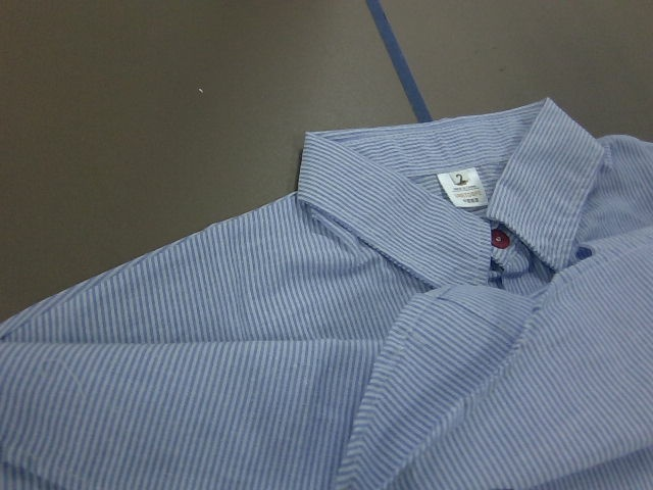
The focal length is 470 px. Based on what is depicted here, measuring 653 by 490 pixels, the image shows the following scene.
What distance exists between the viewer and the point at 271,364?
197 mm

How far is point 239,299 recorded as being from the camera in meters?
0.215

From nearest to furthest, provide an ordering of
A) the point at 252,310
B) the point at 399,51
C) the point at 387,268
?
the point at 252,310 < the point at 387,268 < the point at 399,51

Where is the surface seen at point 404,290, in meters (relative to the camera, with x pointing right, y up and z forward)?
(0.038, -0.021, 0.232)

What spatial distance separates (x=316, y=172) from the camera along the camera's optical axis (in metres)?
0.247

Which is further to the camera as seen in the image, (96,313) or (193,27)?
(193,27)

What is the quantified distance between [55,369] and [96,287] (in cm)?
3.8

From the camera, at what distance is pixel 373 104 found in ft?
0.941

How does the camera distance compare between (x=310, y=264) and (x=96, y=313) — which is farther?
(x=310, y=264)

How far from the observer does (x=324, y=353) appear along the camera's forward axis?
20.3cm

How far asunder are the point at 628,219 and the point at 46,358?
315mm

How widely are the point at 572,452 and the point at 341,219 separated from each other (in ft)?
0.475

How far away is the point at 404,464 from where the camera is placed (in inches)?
7.46

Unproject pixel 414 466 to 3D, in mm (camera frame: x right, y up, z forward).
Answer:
(35, -88, 191)

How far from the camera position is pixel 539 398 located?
0.686ft

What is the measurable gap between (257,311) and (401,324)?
0.066 m

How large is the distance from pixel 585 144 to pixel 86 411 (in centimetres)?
29.8

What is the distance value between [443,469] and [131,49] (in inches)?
10.52

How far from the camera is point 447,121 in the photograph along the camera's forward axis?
0.287 m

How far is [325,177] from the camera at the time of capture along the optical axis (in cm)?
24.6

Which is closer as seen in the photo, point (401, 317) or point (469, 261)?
point (401, 317)

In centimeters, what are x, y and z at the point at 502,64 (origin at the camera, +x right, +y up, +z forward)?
(12.1, 12.6, 32.7)

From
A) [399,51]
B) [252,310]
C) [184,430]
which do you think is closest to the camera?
[184,430]
